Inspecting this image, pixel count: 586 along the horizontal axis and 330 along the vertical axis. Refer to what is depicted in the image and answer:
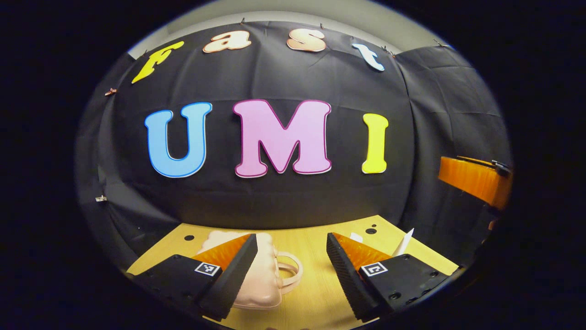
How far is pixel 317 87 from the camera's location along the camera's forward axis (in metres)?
0.514

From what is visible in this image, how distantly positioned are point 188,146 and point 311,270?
668 millimetres

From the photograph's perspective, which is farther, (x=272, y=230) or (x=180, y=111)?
(x=272, y=230)

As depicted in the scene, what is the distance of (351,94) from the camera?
545 millimetres

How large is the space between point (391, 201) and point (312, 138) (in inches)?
23.57

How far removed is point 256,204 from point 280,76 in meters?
0.598

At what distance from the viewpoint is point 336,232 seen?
575mm

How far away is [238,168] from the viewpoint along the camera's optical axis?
515mm

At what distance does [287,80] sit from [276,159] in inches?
14.44

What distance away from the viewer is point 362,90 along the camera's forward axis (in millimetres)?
550

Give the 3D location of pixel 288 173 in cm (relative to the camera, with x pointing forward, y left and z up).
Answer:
(55.5, 1.4, -2.5)

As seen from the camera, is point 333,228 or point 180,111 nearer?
point 180,111

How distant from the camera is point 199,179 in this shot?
503 mm

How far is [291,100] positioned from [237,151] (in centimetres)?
29.8

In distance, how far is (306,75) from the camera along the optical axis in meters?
0.499

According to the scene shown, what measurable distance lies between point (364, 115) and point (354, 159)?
23.9 centimetres

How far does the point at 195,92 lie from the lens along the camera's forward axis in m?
0.427

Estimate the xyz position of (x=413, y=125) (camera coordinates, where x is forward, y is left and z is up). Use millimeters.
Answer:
(626, -737, 292)

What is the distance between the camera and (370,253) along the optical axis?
0.277ft

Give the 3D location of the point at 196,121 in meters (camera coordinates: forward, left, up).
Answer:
(0.446, 0.365, 0.199)
